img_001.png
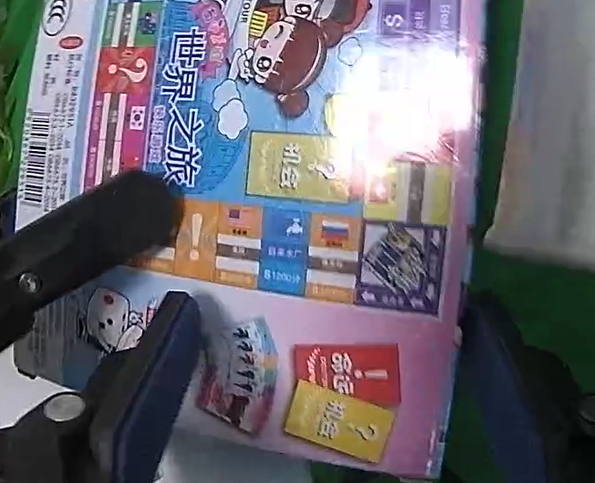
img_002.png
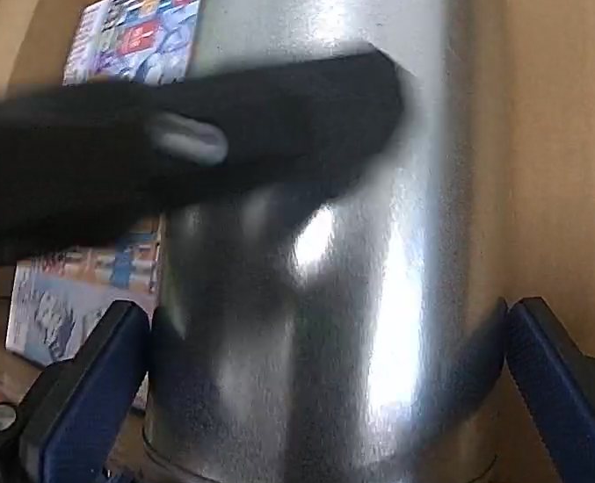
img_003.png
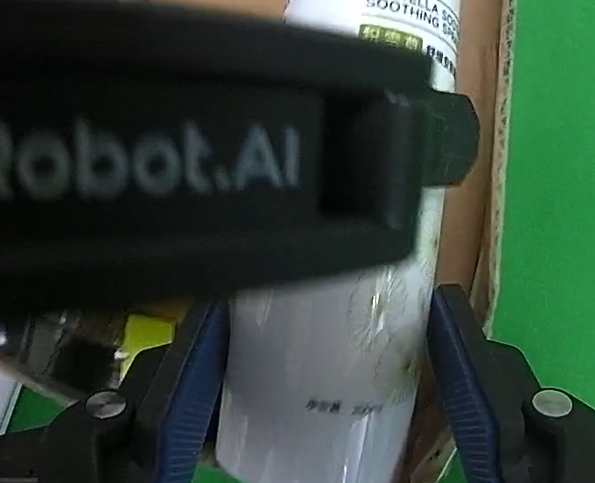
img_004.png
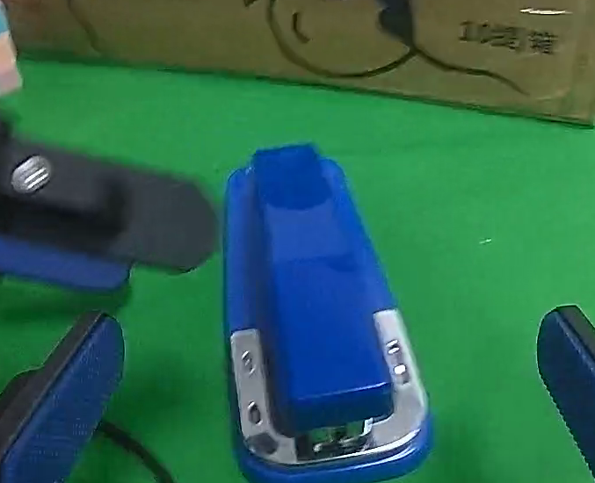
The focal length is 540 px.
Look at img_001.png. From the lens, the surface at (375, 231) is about 11 cm away.
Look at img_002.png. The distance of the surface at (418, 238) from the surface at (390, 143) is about 2 cm.
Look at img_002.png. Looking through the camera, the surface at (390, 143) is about 10 cm away.
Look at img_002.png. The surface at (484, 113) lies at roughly 11 cm from the camera.
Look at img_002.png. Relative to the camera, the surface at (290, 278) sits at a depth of 10 cm.
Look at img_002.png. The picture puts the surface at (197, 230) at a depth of 11 cm.
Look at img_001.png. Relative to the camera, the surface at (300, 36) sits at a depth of 12 cm.
